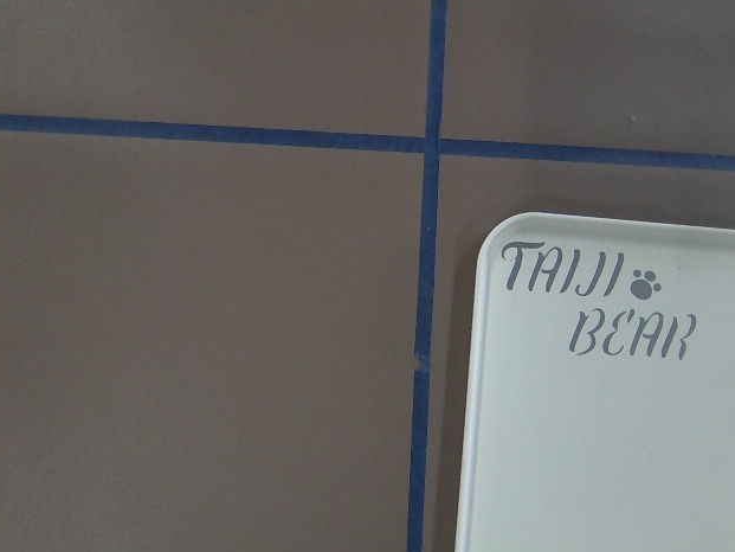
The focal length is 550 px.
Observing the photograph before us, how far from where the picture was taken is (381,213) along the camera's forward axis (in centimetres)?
34.3

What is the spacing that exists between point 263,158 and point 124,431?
0.619ft

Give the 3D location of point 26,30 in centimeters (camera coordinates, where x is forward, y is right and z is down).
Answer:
(33.4, -20.7, -15.0)

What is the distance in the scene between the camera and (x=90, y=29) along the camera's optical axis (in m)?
0.335

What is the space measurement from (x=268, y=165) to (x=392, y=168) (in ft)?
0.252

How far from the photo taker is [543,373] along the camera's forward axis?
0.345 meters

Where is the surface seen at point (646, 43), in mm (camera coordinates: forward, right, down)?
(350, 178, -148)

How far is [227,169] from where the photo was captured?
0.339m

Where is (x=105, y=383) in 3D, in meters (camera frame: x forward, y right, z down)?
(0.337, -0.160, 0.066)

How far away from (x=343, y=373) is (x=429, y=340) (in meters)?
0.057

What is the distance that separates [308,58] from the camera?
0.341 metres

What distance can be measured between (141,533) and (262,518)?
0.245 feet

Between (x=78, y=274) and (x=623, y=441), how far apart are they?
35.4 cm

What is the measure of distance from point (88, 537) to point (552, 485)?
29.0 cm

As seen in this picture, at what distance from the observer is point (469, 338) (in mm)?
346

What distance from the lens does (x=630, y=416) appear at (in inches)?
13.68

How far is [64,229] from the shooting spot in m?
0.336

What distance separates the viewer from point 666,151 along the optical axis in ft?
1.151
